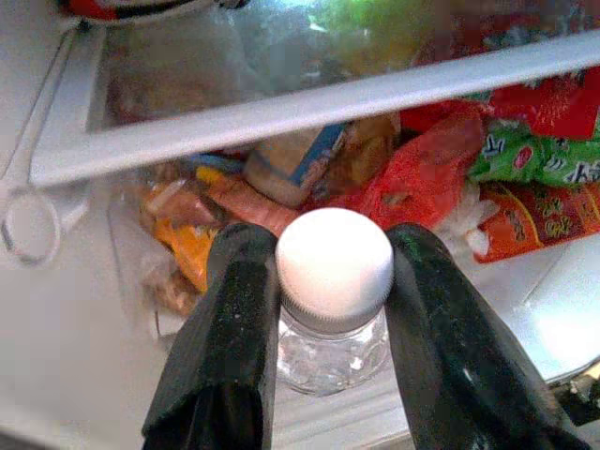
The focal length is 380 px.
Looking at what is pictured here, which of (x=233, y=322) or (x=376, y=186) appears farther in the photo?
(x=376, y=186)

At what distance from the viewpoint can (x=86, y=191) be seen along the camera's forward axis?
258 millimetres

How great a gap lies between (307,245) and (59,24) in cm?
36.0

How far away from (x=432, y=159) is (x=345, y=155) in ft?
0.312

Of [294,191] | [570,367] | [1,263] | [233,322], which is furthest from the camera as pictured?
[570,367]

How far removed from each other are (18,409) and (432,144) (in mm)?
371

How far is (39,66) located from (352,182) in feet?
0.957

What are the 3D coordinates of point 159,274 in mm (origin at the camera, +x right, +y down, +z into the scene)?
(-135, 48, 360)

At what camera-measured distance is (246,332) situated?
0.197 ft

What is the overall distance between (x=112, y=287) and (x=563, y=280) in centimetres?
61.0

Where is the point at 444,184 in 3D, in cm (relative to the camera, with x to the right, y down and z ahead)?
(14.2, -3.9, 37.6)

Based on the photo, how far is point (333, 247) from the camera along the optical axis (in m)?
0.086

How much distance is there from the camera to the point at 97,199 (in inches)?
11.29

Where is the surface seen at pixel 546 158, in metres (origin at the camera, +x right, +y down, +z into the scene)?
(0.251, -0.066, 0.388)

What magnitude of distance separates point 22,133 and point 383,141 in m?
0.320

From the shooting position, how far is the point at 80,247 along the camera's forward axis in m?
0.258

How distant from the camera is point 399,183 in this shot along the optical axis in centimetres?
38.6

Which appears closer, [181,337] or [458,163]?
[181,337]

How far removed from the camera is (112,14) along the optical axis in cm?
35.5

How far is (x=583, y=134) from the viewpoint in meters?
0.346

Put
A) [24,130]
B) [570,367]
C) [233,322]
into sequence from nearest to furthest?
[233,322] < [24,130] < [570,367]

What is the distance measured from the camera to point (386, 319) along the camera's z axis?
9.1cm
